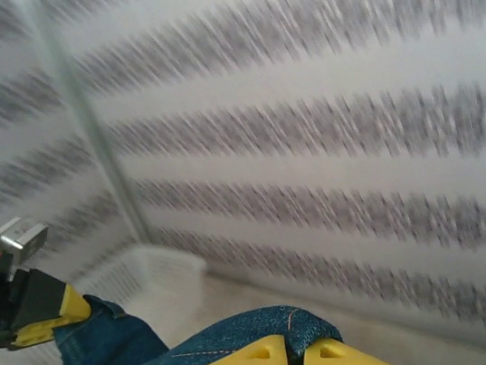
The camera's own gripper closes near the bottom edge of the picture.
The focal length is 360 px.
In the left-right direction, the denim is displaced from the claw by 173 mm left.
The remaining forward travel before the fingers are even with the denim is 191 mm.
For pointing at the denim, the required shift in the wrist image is down.
